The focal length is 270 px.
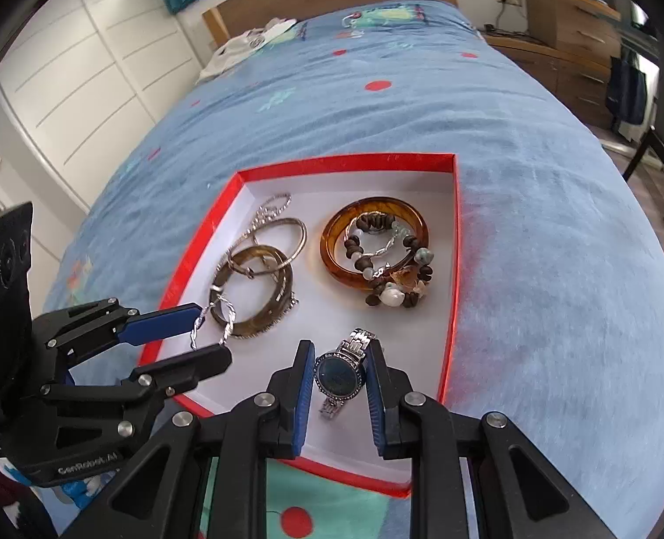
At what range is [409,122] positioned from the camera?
25.9 cm

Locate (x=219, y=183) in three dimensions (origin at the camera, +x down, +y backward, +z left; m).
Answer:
(-0.106, -0.301, 0.138)

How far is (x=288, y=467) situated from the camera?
0.397 feet

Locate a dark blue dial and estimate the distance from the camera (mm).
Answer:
[337,374], 111 mm

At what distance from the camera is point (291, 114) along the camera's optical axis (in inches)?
14.39

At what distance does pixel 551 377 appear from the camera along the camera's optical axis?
0.101 meters

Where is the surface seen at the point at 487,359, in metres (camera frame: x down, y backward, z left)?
(0.048, -0.121, -0.083)

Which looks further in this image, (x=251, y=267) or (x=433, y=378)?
(x=251, y=267)

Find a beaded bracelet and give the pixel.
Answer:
(376, 247)

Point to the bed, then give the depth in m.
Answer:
[376, 111], 0.297 m

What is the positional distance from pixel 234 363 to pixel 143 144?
0.986 m

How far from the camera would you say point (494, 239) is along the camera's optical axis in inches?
6.09

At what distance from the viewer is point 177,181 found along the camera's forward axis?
36.4 cm

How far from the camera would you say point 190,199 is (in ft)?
1.015

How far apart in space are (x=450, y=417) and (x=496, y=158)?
221 mm

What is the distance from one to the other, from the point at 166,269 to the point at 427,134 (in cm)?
30.5

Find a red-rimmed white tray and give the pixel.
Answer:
(455, 225)

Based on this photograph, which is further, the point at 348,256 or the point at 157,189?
the point at 157,189

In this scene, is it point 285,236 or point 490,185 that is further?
point 285,236

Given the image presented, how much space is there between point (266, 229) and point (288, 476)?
19.5cm

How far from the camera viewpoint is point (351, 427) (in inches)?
5.14
